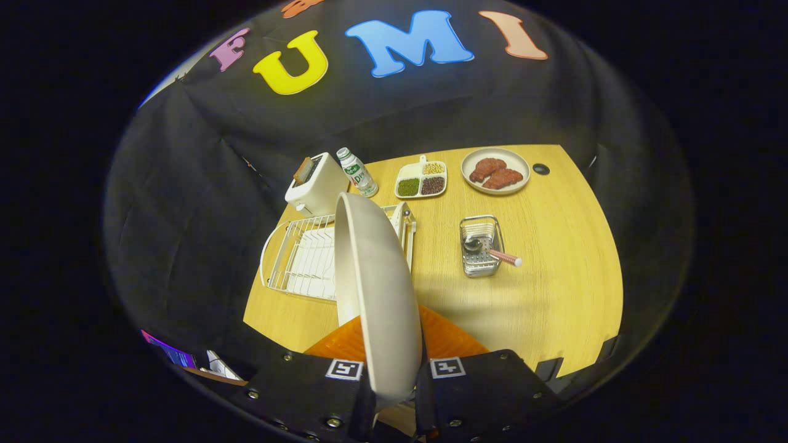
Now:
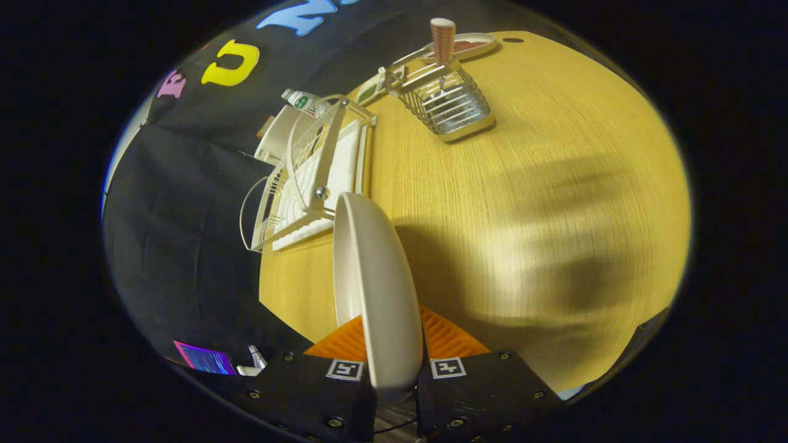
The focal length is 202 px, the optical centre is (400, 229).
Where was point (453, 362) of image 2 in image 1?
on the gripper
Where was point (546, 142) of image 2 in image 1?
[515, 290]
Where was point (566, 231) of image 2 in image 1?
[508, 329]
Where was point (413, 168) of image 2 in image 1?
[443, 282]
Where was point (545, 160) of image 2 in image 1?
[510, 299]
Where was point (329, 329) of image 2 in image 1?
hidden
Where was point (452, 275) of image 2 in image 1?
hidden
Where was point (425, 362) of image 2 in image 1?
on the gripper
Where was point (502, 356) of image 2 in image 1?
on the gripper
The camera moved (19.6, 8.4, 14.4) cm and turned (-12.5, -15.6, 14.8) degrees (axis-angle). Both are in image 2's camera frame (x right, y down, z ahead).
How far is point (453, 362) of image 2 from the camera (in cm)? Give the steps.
In image 1: it moves with the camera, so can't triangulate
Depth ≈ 6.4 cm
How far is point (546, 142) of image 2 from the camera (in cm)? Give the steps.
In image 1: (515, 290)
Lens distortion: too large to triangulate
Depth ≈ 12.5 cm
